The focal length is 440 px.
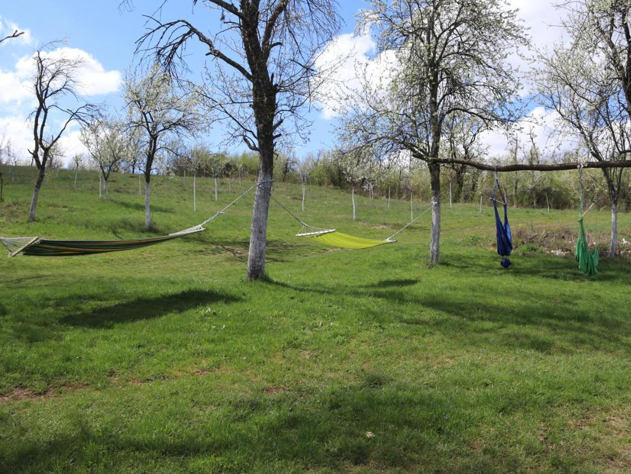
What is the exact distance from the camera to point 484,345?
21.6 feet

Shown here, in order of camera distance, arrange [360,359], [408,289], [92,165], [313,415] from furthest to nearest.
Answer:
1. [92,165]
2. [408,289]
3. [360,359]
4. [313,415]

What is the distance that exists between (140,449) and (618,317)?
8670mm

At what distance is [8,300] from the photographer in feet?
24.4

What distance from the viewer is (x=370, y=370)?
5.50m

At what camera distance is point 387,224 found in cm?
3020

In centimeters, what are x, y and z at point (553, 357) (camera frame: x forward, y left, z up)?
(610, -335, -169)

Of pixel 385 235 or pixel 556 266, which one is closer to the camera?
pixel 556 266

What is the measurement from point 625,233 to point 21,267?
24.1 m

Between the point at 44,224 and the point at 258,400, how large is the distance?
20073 millimetres

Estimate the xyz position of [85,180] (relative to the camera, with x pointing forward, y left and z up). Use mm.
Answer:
(40492, 21291, 5183)

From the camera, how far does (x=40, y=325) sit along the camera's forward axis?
262 inches

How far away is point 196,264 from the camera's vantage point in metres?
16.2

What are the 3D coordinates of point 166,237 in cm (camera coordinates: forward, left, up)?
(887, 302, 0)

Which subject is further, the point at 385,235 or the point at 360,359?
the point at 385,235

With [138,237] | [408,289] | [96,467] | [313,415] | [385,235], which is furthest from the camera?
[385,235]

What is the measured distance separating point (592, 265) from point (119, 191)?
114 feet

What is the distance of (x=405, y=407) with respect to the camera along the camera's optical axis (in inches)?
169

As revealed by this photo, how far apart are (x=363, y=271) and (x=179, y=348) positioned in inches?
334

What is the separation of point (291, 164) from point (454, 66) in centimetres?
4263

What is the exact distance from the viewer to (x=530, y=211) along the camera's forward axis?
3791cm

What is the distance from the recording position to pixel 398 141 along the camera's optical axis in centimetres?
1270

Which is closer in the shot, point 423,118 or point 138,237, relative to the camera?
point 423,118
